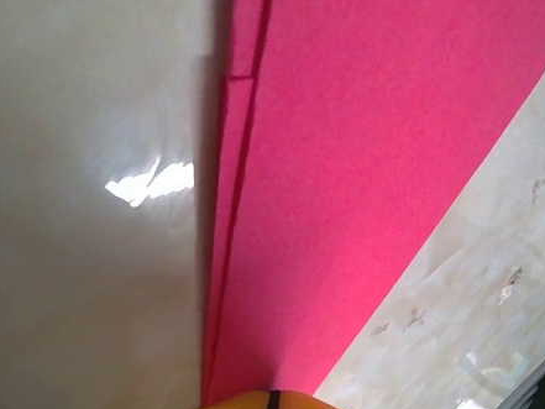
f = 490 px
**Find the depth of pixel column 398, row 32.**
7.2 cm

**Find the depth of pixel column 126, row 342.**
6.3 cm

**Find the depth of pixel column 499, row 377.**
21.8 cm

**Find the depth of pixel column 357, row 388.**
11.8 cm

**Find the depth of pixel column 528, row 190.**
13.9 cm

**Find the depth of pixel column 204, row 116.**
5.7 cm

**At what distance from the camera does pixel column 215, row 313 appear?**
7.2 cm

